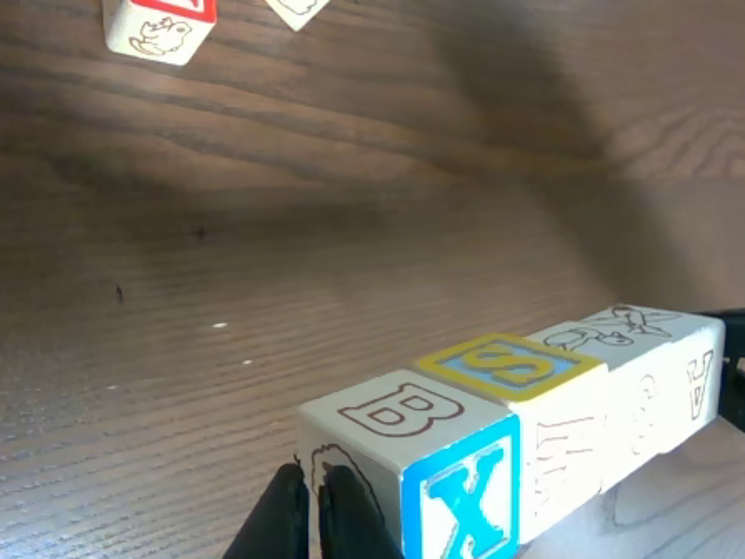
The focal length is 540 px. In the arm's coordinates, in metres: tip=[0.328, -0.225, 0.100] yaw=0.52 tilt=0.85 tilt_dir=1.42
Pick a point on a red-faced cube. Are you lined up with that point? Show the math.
Red-faced cube: at (160, 24)
Spot straight below the gripper: (311, 492)
Error right in the image: about -0.007 m
Error up in the image: about 0.138 m
Image right, in the arm's axes = (cos(yaw), sin(yaw)) = (cos(0.52), sin(0.52)) = (0.868, 0.497)
Image up, in the arm's axes = (-sin(yaw), cos(yaw)) = (-0.497, 0.868)
Move = error right * image right + error up * image up = -0.007 * (0.868, 0.497) + 0.138 * (-0.497, 0.868) = (-0.075, 0.116) m
Target = tip + move = (0.328, -0.225) + (-0.075, 0.116) = (0.253, -0.109) m
Distance to move = sqrt((-0.075)^2 + 0.116^2) = 0.138 m
Lined up (within 0.02 m)? 0.138 >= 0.02, so no
